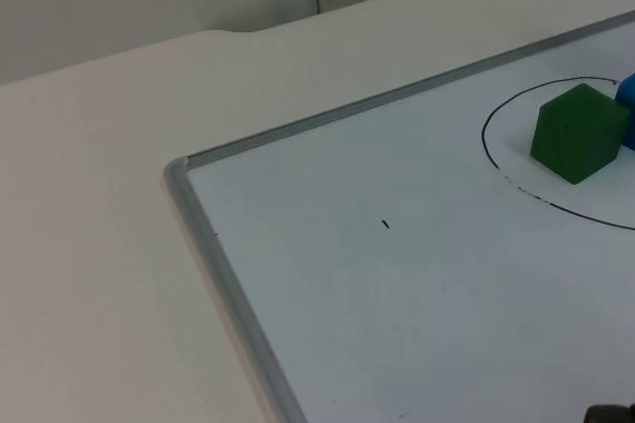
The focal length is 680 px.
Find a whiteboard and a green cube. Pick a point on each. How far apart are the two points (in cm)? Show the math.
Whiteboard: pixel (435, 307), depth: about 47.3 cm
Green cube: pixel (583, 125), depth: about 52.0 cm
Gap in the image plane: about 17.9 cm
Depth gap = 52.0 - 47.3 = 4.7 cm
Straight-line distance = sqrt(gap in the image plane^2 + depth gap^2) = sqrt(17.9^2 + 4.7^2) = 18.5 cm
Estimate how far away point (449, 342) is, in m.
0.454
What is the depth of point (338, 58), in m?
0.679
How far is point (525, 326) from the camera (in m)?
0.461
